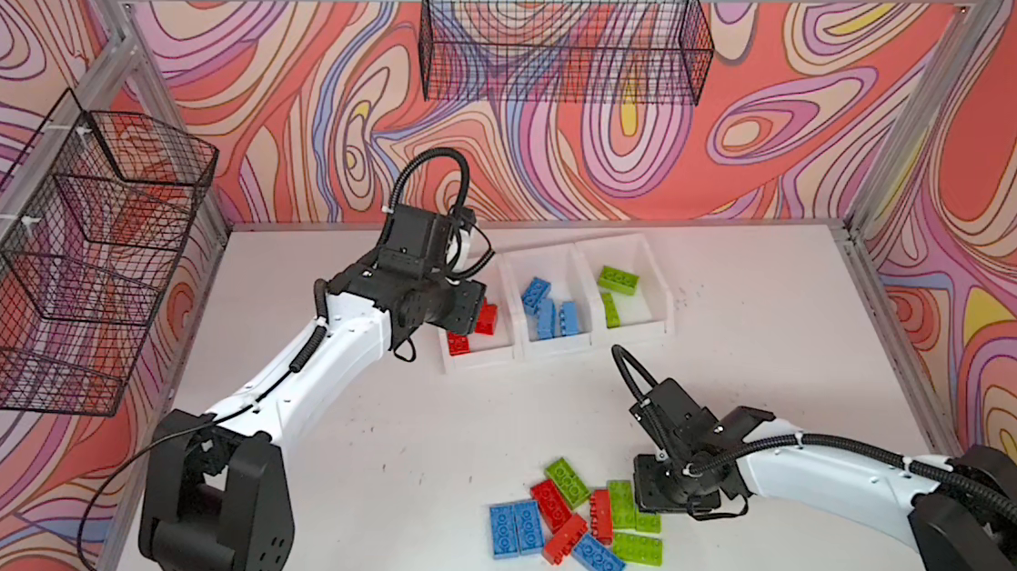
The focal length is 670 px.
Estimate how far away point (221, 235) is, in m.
1.245
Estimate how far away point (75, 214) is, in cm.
80.5
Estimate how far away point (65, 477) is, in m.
0.842
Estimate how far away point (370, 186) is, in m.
1.215
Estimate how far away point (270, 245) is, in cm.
123.6
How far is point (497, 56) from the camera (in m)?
1.046
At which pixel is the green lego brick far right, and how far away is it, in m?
(612, 279), 1.130 m
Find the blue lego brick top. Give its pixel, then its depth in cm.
(535, 290), 110.6 cm
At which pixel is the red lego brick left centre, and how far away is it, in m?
(488, 314), 1.094 m
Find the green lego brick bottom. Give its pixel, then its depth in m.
(631, 549), 0.851 m
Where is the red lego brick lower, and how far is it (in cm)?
(556, 549), 83.9 cm
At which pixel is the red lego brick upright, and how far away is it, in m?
(600, 513), 0.865 m
